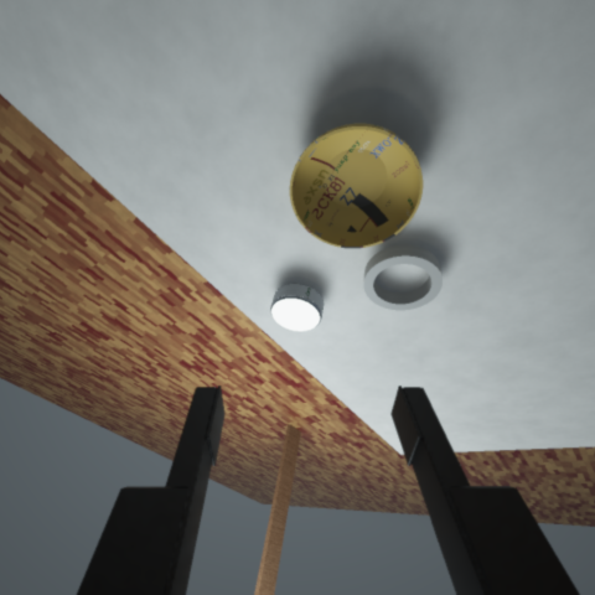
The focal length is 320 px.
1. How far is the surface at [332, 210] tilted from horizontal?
28 degrees
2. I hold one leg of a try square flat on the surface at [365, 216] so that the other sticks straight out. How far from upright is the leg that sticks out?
30 degrees
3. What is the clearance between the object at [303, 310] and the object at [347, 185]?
116 mm
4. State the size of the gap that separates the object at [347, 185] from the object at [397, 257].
40 mm
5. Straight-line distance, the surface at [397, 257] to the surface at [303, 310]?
165 mm
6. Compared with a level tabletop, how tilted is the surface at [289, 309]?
0 degrees
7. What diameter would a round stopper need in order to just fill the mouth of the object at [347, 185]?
133 mm
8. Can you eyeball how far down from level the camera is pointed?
43 degrees
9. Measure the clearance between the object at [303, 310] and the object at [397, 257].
75 mm
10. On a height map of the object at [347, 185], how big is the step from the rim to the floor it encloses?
37 mm
